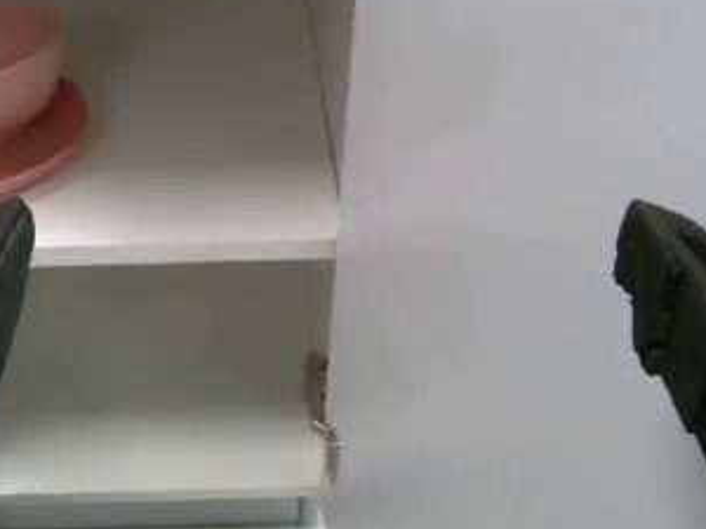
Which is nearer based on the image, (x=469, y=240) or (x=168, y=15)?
(x=469, y=240)

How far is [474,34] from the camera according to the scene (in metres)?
0.253

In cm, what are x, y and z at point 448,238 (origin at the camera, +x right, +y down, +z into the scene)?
(3.6, -1.0, 30.6)

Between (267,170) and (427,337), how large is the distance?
0.209 meters

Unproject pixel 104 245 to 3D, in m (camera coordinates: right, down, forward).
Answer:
(-0.156, -0.011, 0.465)

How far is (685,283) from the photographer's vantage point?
0.107 metres

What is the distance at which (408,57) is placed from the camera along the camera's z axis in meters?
0.311

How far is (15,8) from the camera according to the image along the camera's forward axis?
54.0 centimetres

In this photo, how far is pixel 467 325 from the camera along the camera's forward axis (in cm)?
30.5

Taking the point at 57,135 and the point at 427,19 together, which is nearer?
the point at 427,19

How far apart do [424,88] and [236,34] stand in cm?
36.4

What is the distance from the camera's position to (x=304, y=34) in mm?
627

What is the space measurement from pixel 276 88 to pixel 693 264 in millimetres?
497

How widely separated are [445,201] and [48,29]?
14.19 inches

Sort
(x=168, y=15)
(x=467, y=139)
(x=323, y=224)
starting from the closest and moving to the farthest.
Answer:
(x=467, y=139), (x=323, y=224), (x=168, y=15)

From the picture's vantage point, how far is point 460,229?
29.1 cm

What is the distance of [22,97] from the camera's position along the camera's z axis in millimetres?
493

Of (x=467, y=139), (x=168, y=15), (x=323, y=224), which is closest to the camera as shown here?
(x=467, y=139)

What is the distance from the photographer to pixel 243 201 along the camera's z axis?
495 millimetres

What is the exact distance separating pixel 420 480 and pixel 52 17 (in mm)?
391

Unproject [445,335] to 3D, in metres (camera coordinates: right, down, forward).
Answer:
(0.038, 0.030, 0.329)

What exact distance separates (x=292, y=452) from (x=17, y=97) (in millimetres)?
379
